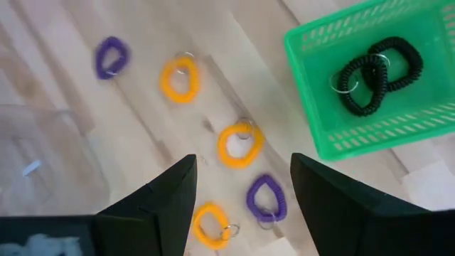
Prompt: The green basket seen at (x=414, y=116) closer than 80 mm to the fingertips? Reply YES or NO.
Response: NO.

